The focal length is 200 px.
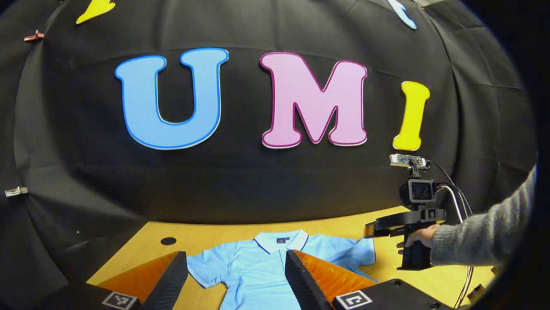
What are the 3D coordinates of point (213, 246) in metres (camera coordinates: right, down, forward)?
(-0.173, 0.311, 0.519)

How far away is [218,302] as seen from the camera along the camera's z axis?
29.2 cm

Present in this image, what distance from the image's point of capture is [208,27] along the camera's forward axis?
0.438 metres

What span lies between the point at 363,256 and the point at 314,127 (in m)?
0.432

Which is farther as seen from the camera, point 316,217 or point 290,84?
point 316,217

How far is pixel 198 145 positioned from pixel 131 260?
1.399 ft

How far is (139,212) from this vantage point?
556 mm

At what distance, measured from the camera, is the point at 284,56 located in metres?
0.502

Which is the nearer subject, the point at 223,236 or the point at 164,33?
the point at 164,33

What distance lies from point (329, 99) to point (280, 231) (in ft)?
1.607

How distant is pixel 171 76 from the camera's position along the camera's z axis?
0.446 metres

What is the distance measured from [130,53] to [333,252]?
864mm

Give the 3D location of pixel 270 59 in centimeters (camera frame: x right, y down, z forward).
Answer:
(-0.1, -29.7, 49.6)

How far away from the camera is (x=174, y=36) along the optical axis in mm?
418

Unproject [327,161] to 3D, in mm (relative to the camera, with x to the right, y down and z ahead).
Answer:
(165, 23, 612)

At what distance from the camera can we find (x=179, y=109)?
47.4 cm

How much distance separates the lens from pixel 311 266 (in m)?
0.117

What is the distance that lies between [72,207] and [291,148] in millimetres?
765

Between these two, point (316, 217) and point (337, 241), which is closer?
point (337, 241)

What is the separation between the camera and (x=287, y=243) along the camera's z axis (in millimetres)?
552

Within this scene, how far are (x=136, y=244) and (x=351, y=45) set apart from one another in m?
1.003
